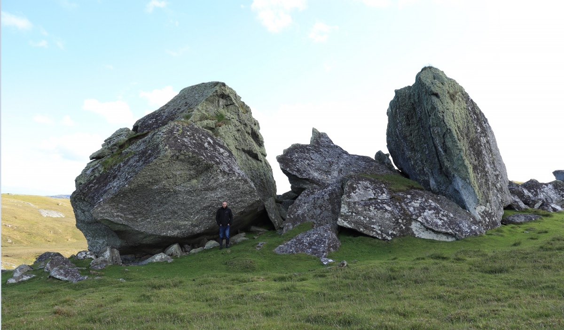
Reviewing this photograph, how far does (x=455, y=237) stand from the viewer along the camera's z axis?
2356cm

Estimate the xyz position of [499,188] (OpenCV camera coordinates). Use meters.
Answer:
(16.81, 1.82, 29.61)

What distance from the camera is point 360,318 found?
1027 cm

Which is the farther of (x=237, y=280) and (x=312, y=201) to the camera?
(x=312, y=201)

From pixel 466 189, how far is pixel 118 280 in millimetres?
22277

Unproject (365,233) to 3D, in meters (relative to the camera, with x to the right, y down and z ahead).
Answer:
(5.16, 4.22, 23.55)

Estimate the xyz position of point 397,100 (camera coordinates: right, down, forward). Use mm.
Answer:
(9585, -5388, 31797)

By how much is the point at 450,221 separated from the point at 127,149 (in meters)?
22.2

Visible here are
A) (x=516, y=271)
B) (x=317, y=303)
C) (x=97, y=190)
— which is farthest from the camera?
(x=97, y=190)

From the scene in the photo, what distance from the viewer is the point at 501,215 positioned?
28.2 m

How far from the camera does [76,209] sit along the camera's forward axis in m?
25.5

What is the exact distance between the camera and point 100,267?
22.1 metres

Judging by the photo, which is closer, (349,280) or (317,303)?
(317,303)

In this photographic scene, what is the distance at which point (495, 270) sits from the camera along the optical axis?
51.1 feet

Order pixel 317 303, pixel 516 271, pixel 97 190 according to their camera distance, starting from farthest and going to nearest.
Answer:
pixel 97 190 > pixel 516 271 > pixel 317 303

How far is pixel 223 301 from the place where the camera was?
13445mm

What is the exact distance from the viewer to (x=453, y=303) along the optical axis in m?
11.6

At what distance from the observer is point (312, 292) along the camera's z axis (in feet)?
46.0

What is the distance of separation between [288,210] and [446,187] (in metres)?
11.5

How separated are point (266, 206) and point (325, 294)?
1508cm

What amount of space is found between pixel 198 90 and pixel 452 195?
21924mm

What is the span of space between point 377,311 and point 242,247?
46.4 ft

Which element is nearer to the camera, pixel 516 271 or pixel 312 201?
pixel 516 271
